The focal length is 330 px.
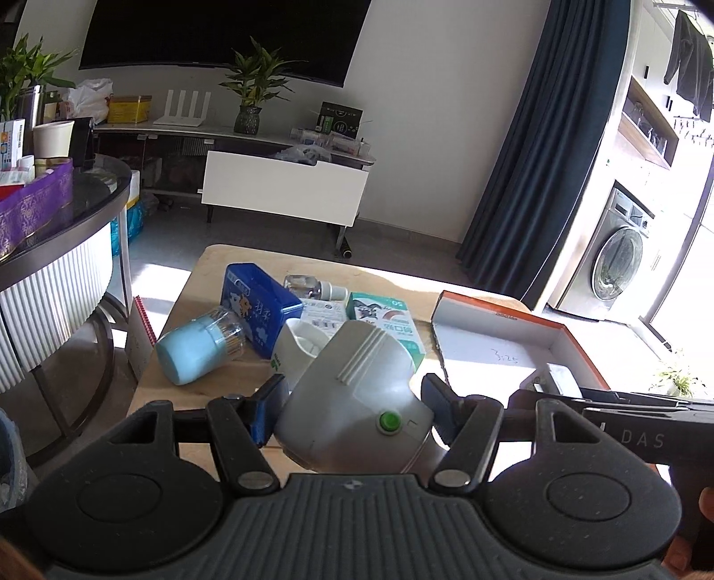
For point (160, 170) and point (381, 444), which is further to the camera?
point (160, 170)

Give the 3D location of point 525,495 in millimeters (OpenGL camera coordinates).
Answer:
(32, -36, -51)

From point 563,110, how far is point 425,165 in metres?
0.664

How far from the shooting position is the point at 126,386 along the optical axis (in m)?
0.524

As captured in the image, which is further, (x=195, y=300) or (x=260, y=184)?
(x=260, y=184)

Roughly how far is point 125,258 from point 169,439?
628 millimetres

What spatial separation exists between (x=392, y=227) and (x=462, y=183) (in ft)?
1.301

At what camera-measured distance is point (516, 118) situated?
3.916ft

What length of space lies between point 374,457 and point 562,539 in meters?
0.075

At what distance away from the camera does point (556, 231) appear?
3.367 feet

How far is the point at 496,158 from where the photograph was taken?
1379mm

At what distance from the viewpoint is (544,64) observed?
98.5 cm

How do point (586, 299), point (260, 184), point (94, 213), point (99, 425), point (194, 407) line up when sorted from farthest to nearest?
1. point (586, 299)
2. point (260, 184)
3. point (99, 425)
4. point (94, 213)
5. point (194, 407)

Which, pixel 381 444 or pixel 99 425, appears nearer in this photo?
pixel 381 444

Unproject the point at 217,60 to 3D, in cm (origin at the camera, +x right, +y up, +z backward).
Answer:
(-53.1, 93.2, -93.5)

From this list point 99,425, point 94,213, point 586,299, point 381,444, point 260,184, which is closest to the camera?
point 381,444

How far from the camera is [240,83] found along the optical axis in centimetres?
95.3

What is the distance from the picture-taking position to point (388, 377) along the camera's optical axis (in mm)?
119

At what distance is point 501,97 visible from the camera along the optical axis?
119.8 centimetres

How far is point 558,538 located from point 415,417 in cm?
7.7

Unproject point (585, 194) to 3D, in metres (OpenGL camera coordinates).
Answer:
(0.817, 0.402, -0.953)

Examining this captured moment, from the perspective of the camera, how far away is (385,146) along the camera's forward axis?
51.65 inches

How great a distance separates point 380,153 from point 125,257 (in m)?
1.114
